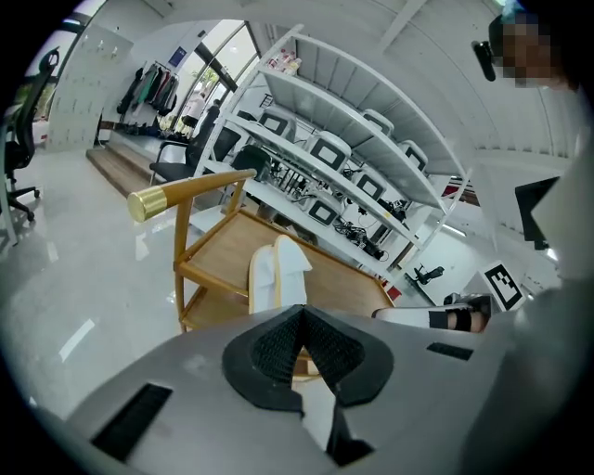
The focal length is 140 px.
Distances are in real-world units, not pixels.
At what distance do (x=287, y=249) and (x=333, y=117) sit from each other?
117.7 centimetres

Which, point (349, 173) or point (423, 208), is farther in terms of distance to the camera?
point (423, 208)

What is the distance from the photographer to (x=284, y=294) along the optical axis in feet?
0.66

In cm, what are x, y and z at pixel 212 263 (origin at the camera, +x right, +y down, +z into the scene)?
(-16.1, 4.6, 22.8)

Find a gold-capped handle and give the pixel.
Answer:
[149,202]

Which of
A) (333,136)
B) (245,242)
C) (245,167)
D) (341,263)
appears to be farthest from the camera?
(245,167)

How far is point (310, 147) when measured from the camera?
0.89m

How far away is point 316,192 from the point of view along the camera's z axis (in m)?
1.11

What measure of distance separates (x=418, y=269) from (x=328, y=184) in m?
4.54

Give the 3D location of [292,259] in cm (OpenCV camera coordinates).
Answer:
(-1.7, 4.6, 29.8)

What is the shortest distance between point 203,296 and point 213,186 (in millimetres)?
337

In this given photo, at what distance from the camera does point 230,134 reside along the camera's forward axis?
1.12m

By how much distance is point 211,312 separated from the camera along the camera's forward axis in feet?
1.10

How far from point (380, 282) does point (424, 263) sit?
494.6 centimetres

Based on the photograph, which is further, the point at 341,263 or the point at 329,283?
the point at 341,263

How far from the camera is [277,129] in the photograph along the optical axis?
3.026ft

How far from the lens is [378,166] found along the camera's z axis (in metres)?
1.27

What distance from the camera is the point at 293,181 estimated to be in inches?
190.22
